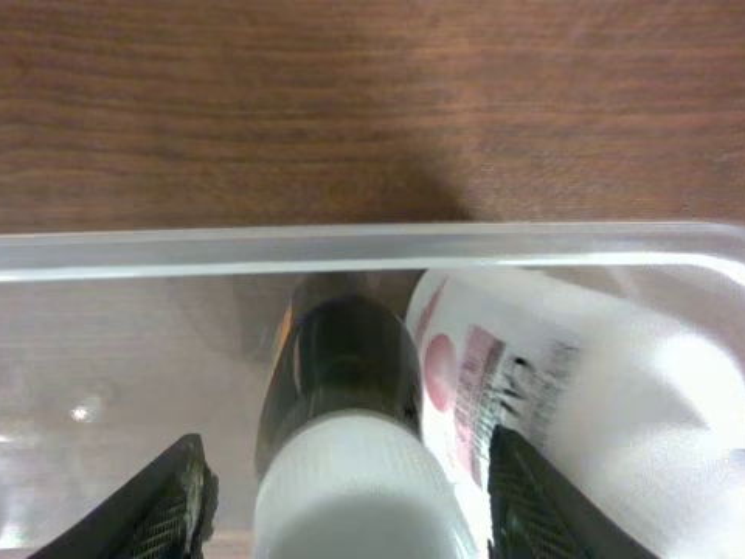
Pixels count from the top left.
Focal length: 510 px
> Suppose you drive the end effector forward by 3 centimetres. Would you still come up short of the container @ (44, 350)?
Yes
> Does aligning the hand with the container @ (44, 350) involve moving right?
No
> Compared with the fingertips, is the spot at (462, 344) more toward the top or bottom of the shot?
Top
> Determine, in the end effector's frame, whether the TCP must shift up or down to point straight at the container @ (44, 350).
Down
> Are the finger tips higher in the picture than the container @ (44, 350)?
No
